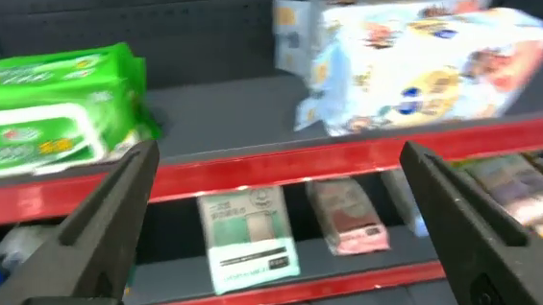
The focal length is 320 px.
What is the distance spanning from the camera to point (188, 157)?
1.084 feet

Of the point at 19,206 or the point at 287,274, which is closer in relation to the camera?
the point at 19,206

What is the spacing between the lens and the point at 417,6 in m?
0.379

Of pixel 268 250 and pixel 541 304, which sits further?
pixel 268 250

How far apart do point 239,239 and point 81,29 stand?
452 millimetres

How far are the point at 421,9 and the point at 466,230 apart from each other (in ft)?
1.199

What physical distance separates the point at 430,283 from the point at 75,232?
1166 mm

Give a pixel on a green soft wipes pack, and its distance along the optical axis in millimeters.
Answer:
(42,106), 255 millimeters

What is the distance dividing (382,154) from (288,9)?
206 millimetres

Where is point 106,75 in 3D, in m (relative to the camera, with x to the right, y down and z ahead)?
(-0.138, -0.065, 0.261)

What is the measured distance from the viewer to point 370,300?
0.975 metres

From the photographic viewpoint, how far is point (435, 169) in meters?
0.111

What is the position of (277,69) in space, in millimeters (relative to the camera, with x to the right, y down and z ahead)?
(8, -119, 461)

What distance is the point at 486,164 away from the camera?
2.679 ft

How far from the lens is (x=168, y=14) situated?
1.646 ft

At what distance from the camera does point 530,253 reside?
7.8 centimetres

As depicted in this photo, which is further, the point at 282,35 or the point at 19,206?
the point at 282,35

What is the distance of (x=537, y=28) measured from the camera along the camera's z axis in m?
0.331
